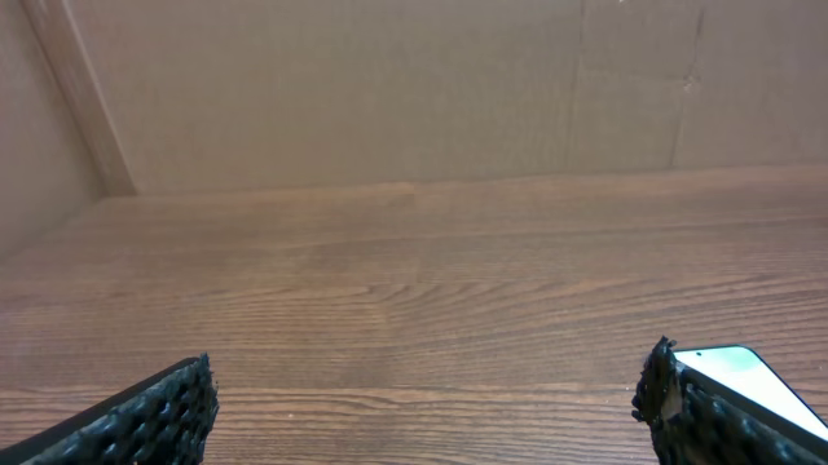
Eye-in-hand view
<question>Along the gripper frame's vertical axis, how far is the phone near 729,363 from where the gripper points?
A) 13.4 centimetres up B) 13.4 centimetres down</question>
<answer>B</answer>
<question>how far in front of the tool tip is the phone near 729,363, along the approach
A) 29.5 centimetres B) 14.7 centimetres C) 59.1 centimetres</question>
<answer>B</answer>
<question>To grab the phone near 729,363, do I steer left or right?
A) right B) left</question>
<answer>A</answer>
